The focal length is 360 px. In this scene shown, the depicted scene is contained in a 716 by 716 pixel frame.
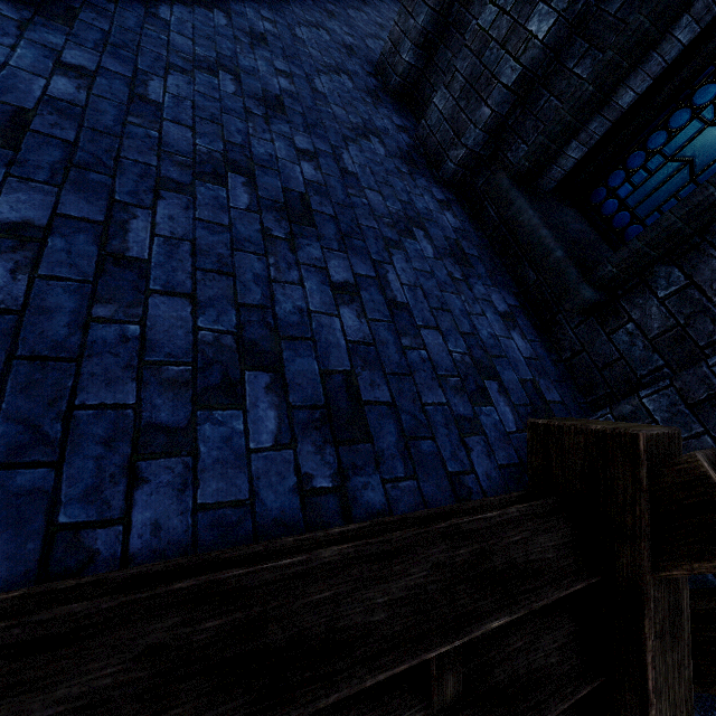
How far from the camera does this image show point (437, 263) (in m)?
2.90

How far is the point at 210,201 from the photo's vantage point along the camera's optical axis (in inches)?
81.5

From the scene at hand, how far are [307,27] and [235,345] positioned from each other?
5.69 meters

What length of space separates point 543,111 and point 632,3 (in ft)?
2.57

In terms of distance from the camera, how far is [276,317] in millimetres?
1812

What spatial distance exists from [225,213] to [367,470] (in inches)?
64.5

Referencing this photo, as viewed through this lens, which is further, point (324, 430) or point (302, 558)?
point (324, 430)

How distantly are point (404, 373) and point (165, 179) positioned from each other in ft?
5.65

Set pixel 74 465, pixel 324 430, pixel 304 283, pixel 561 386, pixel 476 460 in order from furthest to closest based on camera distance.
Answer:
pixel 561 386, pixel 304 283, pixel 476 460, pixel 324 430, pixel 74 465

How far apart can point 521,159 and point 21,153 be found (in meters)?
3.35

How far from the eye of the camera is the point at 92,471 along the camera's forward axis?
1.12 m

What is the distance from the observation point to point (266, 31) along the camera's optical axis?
13.6 ft

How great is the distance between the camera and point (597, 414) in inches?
95.6

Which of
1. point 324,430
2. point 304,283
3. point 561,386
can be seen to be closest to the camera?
point 324,430

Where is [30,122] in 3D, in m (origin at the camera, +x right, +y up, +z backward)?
(-1.64, 1.18, -1.79)

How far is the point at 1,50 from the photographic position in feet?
6.51

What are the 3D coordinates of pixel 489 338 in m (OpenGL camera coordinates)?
(0.96, 0.14, -2.61)

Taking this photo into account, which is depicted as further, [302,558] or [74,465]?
[74,465]

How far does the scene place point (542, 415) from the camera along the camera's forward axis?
2.37 metres

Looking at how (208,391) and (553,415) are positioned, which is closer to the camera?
(208,391)

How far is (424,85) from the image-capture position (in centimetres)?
473

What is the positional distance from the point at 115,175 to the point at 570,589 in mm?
2820

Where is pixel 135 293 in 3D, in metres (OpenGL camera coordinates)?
(-0.95, 0.27, -1.53)
